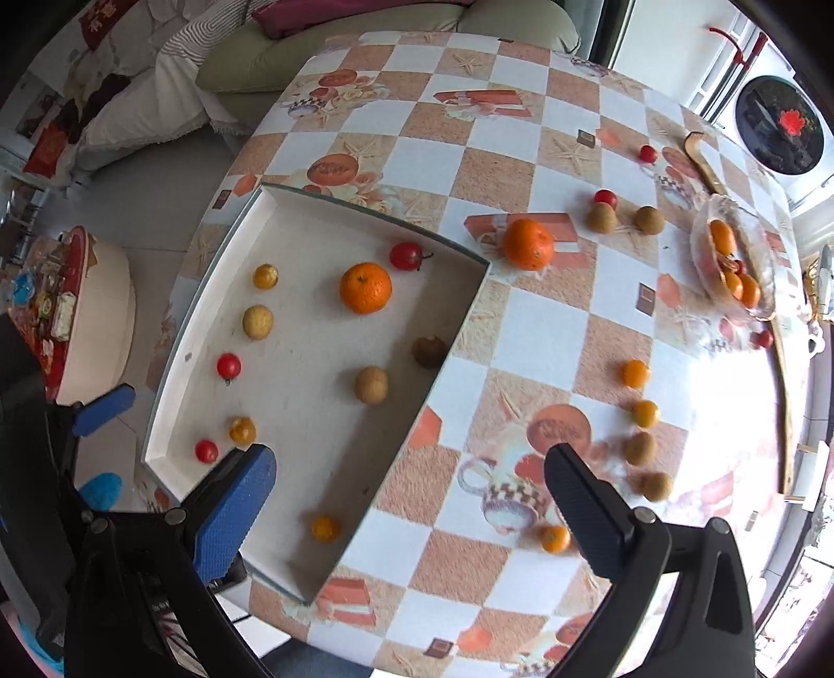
Q1. A pointer held at the red cherry tomato at (603, 196) should indicate the brown round fruit at (371, 379). Which way in the image does it aim horizontally, right or left?
(A) right
(B) left
A1. (B)

Q2. Would the left-right distance between the red cherry tomato at (603, 196) and the small orange fruit at (366, 288) start shrinking if the red cherry tomato at (603, 196) rolled toward the left of the picture?
(A) yes
(B) no
A2. (A)

